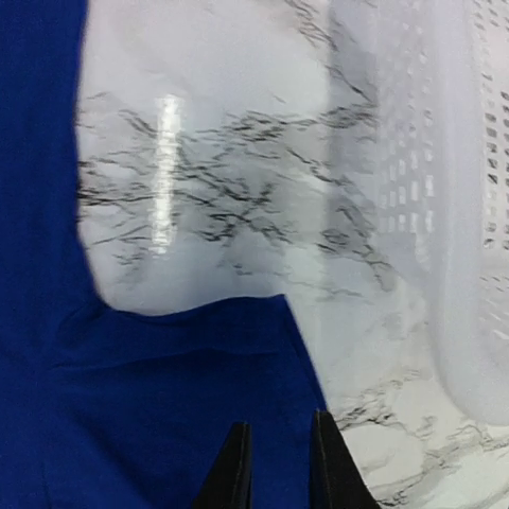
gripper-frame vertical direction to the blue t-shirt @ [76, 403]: down
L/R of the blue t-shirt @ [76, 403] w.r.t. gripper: left
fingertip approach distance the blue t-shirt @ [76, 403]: 4 centimeters
